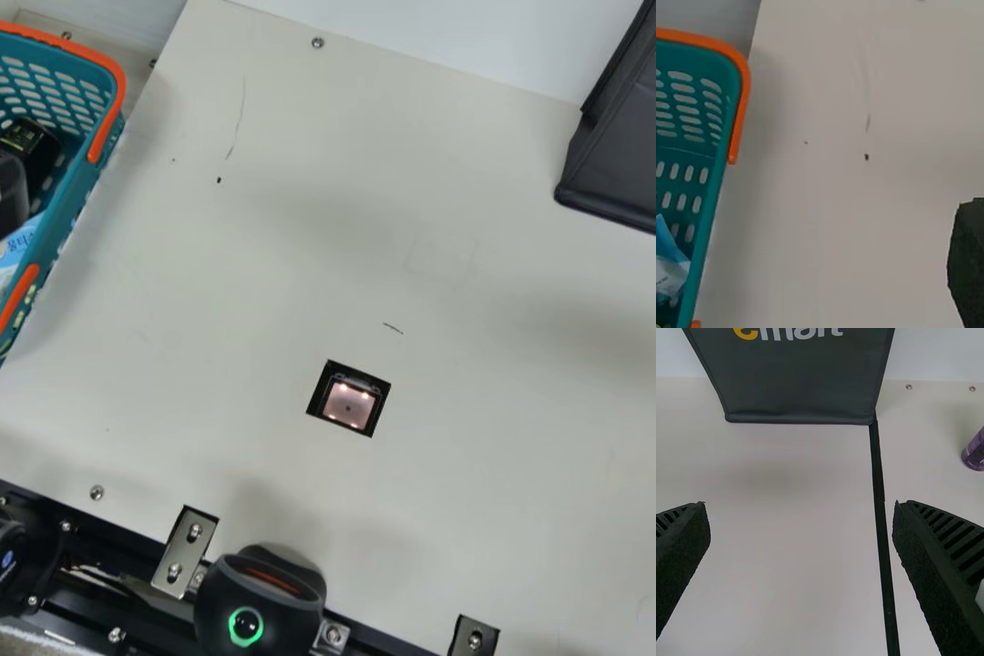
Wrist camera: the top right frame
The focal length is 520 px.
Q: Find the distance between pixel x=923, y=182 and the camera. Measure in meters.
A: 0.475
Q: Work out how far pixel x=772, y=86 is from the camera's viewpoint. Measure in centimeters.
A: 50.8
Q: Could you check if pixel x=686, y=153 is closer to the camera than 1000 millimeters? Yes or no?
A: yes
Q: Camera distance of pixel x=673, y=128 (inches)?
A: 23.4
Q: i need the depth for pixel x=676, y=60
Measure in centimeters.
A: 48.9
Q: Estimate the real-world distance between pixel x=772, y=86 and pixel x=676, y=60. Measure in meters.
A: 0.096
